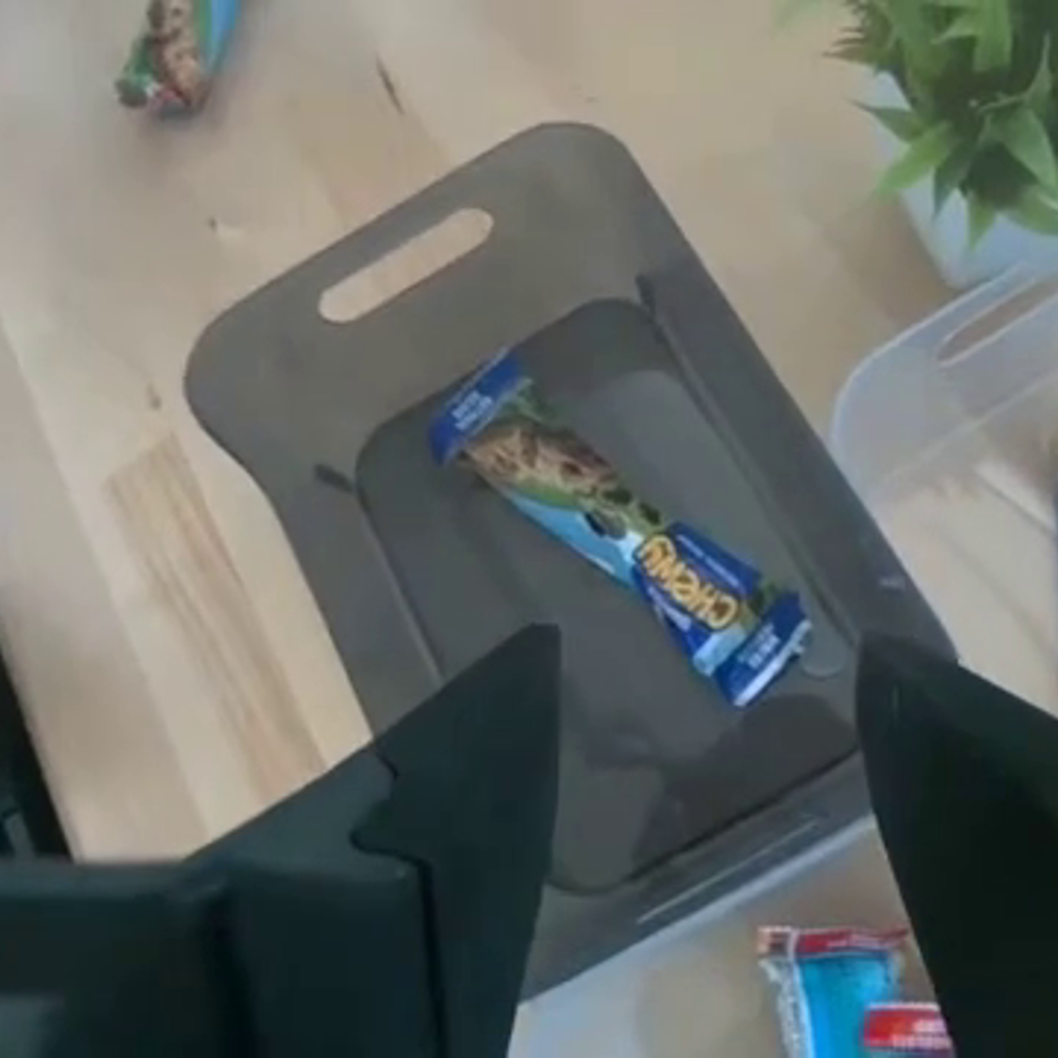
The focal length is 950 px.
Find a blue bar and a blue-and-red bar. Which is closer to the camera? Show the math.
Blue bar: at (627, 530), depth ≈ 27.7 cm
Blue-and-red bar: at (844, 985), depth ≈ 23.9 cm
Depths: 23.9 < 27.7
Answer: blue-and-red bar
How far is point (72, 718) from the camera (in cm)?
32.5
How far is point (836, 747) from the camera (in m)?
0.270
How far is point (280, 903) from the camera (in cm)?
4.3
